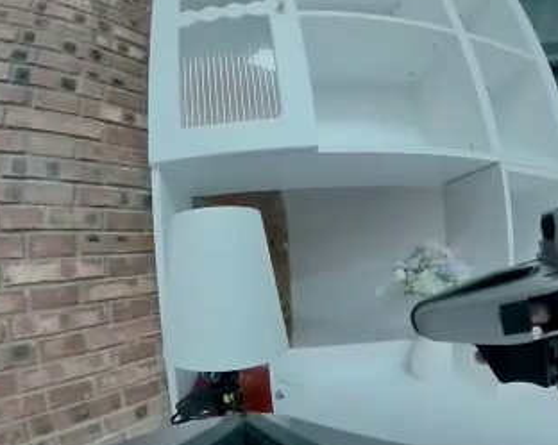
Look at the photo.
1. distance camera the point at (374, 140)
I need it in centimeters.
Around 73.7 cm
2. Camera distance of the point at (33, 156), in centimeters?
Around 45.6 cm
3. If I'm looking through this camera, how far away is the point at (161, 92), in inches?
Around 18.2 in
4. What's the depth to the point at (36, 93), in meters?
Around 0.470 m
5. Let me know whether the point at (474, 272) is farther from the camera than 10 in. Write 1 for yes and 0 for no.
1
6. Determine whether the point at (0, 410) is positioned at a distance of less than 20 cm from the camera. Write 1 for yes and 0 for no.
0
